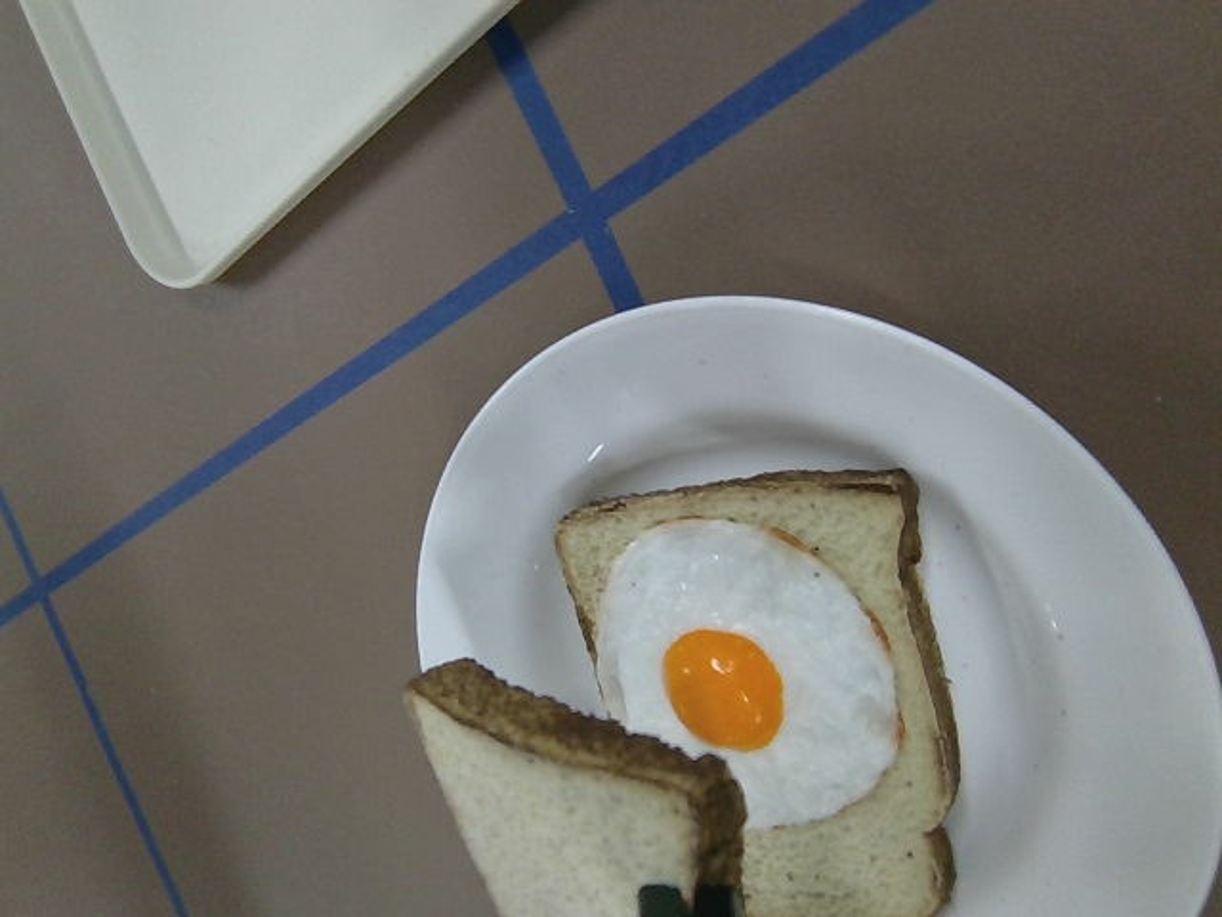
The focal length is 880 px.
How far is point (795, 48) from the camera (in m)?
0.235
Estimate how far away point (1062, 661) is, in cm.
21.2
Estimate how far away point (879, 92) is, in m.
0.226
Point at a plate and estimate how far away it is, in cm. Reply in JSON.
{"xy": [1079, 663], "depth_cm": 20.8}
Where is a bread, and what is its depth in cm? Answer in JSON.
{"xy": [579, 812], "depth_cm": 15.6}
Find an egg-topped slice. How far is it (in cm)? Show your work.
Location: (739, 654)
Opposite edges: (619, 558), (882, 771)
Size in pixels = √((882 − 619)² + (771 − 558)²) = 338 px
Actual size ≈ 9.2 cm
Depth = focal length × actual size ÷ size in pixels = 880 × 9.2 ÷ 338 = 24.0 cm
